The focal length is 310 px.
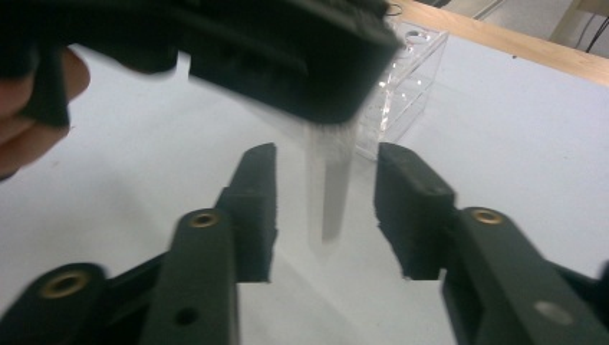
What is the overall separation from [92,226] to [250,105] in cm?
15.9

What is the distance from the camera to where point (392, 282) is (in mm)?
185

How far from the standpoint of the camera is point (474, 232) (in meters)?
0.068

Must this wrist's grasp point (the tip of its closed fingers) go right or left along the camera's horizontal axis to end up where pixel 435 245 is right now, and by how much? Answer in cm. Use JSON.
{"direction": "right", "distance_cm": 2.6}

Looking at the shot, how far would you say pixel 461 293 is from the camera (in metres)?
0.070

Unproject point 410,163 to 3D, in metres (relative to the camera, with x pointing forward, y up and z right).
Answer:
(0.093, 0.003, 0.031)

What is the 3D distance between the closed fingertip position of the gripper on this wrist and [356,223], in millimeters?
106

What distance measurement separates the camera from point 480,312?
63mm

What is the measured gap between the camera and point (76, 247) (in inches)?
8.03

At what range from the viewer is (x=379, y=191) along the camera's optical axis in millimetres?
102

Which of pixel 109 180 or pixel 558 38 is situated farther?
pixel 558 38

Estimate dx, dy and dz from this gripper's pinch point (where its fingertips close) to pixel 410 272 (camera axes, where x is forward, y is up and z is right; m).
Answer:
(-0.028, -0.021, 0.020)

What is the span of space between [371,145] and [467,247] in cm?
18.1

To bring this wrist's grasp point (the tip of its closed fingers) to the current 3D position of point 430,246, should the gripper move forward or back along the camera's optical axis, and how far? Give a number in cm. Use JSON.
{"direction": "back", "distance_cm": 3.1}

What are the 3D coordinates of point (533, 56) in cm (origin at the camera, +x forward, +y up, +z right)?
(36.7, 13.7, 27.2)

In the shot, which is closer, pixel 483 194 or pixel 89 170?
pixel 483 194

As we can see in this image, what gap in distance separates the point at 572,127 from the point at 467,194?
129 mm

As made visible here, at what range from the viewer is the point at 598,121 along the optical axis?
0.869 ft

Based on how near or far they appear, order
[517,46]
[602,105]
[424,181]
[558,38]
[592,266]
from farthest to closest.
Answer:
1. [558,38]
2. [517,46]
3. [602,105]
4. [592,266]
5. [424,181]

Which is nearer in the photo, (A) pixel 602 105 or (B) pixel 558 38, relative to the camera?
(A) pixel 602 105

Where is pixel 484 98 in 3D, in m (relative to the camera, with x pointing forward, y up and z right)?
(0.289, 0.069, 0.168)

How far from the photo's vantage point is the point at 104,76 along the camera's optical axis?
32.7 centimetres

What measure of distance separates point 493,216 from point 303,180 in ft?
0.550

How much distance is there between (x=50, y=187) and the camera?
0.236 m

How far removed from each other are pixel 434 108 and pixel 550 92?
115 mm

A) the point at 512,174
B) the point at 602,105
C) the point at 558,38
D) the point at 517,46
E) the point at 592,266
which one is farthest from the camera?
the point at 558,38

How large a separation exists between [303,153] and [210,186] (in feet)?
0.252
